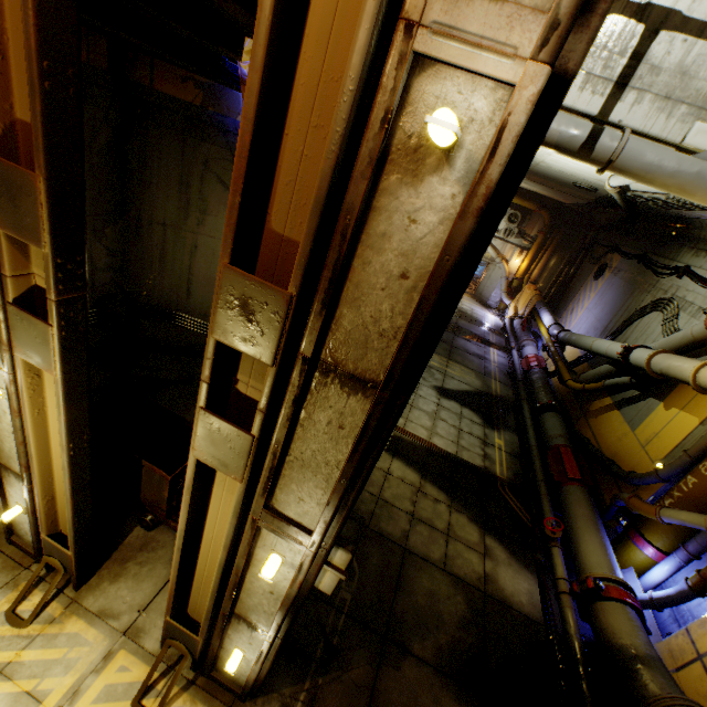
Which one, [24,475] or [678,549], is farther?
[678,549]

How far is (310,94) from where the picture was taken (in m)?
1.64

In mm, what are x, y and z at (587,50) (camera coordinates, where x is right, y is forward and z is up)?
(820, 1241, 1065)

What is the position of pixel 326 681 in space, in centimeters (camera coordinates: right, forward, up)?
(-34, 441, -409)

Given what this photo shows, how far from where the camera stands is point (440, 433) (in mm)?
9664

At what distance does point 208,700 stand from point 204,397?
395 centimetres

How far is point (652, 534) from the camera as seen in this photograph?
695 centimetres

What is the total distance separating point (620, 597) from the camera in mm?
5891

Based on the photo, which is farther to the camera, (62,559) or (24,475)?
(62,559)

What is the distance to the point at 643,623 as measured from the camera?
5895 mm

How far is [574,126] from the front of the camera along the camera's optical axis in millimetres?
5270

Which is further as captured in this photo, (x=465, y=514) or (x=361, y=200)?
(x=465, y=514)

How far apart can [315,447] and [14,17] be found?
119 inches

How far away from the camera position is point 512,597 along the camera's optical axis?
6223 millimetres

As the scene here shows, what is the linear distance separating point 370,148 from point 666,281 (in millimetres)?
13130

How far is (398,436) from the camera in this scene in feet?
29.3

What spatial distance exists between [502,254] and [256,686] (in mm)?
23835

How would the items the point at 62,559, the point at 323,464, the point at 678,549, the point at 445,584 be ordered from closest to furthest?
1. the point at 323,464
2. the point at 62,559
3. the point at 445,584
4. the point at 678,549

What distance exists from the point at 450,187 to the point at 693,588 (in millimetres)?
8409

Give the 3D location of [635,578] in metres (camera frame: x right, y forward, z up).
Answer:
(5.61, 7.02, -4.47)

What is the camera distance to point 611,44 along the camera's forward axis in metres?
5.23

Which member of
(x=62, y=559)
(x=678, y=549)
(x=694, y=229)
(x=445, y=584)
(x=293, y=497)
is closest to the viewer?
(x=293, y=497)

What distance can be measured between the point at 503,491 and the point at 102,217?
10023 mm
